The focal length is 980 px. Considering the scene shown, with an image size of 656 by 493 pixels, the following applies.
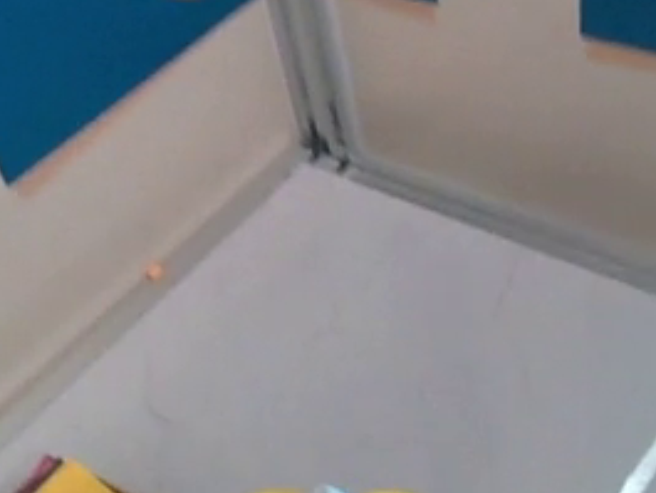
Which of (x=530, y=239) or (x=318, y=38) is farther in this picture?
(x=318, y=38)

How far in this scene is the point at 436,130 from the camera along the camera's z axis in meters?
0.772

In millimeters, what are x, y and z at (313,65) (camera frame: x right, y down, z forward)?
(-12, -148, 788)

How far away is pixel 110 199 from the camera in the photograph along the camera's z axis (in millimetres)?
699

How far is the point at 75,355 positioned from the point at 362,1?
338mm

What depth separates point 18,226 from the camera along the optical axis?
641mm

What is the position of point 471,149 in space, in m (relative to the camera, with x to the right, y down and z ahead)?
(0.112, -0.076, 0.761)

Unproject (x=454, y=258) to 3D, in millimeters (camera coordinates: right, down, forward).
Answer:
(88, 8, 687)

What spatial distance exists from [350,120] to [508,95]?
0.546 ft

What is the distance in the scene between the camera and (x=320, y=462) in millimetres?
588

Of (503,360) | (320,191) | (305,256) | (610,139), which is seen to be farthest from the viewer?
(320,191)

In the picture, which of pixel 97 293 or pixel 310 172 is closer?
pixel 97 293

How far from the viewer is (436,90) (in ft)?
2.441

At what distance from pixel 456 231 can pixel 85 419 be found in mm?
287

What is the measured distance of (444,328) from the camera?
2.116 feet

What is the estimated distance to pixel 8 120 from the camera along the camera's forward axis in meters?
0.606

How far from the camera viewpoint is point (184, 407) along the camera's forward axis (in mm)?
636

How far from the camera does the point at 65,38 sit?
2.026 feet

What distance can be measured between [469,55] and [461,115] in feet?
0.190

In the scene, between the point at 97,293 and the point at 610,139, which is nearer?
the point at 610,139

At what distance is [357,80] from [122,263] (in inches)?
9.52

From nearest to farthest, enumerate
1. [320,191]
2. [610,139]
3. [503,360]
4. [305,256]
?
[503,360], [610,139], [305,256], [320,191]

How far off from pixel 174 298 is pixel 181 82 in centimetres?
15.8
